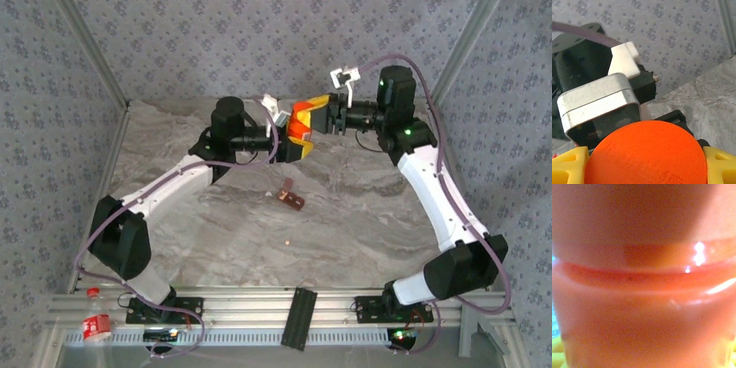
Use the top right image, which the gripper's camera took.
**depth of the round orange cap at <646, 164>
[cm]**
about 7.4 cm

